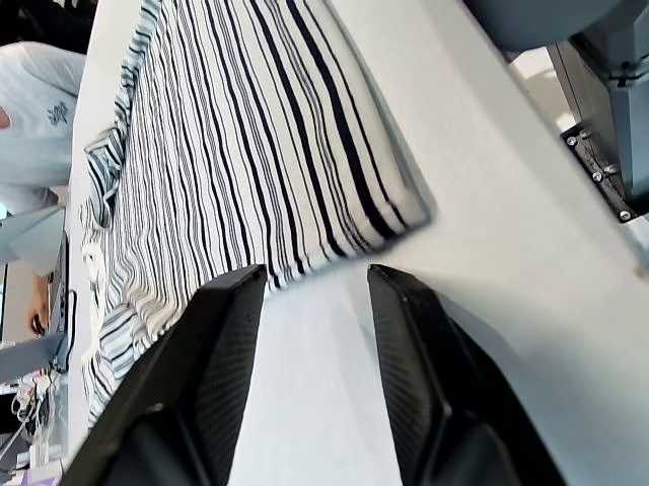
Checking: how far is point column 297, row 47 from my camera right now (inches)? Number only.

5.4

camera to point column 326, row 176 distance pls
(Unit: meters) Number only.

0.115

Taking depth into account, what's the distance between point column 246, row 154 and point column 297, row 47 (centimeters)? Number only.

5.3

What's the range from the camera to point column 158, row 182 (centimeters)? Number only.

26.5

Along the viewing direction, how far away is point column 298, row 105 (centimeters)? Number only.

13.0

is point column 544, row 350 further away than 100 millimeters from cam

no

